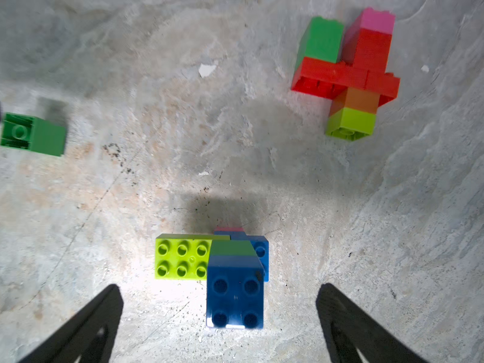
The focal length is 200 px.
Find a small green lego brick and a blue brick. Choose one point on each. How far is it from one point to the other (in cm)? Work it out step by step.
Small green lego brick: pixel (29, 132), depth ≈ 20.1 cm
Blue brick: pixel (234, 308), depth ≈ 11.0 cm
Offset across the image ≈ 22.3 cm
Depth offset = 20.1 − 11.0 = 9.1 cm
Total distance = √(offset across the image² + depth offset²) = √(22.3² + 9.1²) = 24.1 cm
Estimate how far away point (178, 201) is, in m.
0.232
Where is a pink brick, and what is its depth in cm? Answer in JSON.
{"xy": [376, 20], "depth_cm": 20.7}
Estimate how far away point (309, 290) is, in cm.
22.6
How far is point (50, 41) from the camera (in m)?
0.242
